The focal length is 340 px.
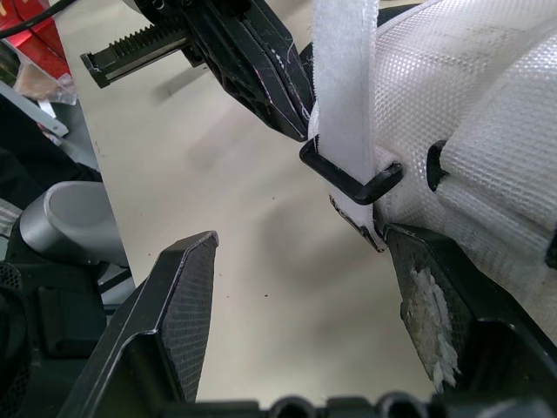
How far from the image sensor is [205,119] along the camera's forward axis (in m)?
0.191

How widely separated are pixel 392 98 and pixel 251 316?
0.101 metres

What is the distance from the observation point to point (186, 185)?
180mm

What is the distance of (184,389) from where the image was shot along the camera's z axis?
0.221 feet

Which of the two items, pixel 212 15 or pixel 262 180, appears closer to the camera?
pixel 212 15

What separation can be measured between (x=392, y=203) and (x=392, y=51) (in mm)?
43

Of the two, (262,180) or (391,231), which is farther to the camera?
(262,180)

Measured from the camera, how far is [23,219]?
0.312 metres

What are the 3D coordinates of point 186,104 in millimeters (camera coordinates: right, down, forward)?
(-53, -62, 199)

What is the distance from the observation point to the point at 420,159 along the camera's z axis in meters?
0.081

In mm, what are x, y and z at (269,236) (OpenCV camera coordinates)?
(-4, 11, 157)

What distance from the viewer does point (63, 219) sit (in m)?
0.307

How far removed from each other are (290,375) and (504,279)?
0.291ft

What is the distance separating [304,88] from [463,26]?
51 mm

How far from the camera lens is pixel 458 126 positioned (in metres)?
0.072

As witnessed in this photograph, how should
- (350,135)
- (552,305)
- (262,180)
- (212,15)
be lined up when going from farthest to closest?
(262,180) > (212,15) > (350,135) > (552,305)

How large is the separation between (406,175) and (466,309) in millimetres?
36

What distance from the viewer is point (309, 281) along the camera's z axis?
14.3cm

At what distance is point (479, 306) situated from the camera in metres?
0.062

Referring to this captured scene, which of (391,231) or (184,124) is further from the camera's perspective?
(184,124)

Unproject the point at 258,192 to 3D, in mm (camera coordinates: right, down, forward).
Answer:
(-9, -9, 165)

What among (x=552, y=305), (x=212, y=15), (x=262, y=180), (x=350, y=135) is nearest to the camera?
(x=552, y=305)

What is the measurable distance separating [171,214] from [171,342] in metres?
0.120
